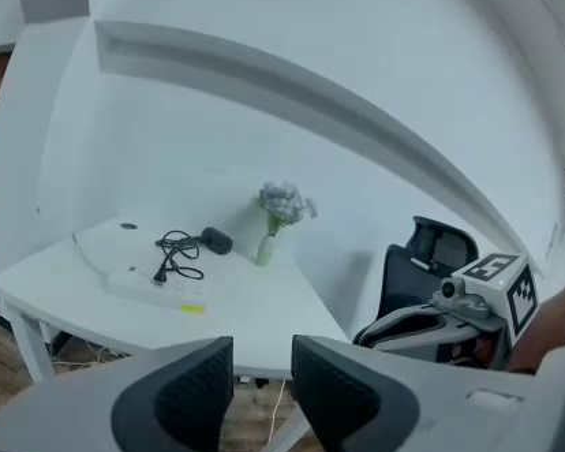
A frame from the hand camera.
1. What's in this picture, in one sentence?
A wide-angle gripper view of a white table with flowers in a vase, a corded black item and a power strip, with a chair and a marker cube off to the right.
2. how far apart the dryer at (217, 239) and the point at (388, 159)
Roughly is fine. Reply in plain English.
approx 91 centimeters
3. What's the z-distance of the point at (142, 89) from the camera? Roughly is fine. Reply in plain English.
The depth is 65 centimeters.
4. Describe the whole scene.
A white table stands against white walls, holding a vase of pale flowers, a dark object with a coiled black cord, and a white power strip. The gripper's two dark fingers show at the bottom of the frame. On the right there's a black mesh-back chair, and in front of it a grey device with a white cube bearing black square markers.
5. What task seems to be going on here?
Possibly handling the corded black item
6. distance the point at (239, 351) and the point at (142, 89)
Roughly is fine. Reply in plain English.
~99 centimeters
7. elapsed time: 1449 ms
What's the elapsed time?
The elapsed time is 1449 ms.
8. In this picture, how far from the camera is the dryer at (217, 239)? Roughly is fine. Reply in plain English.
75 centimeters.
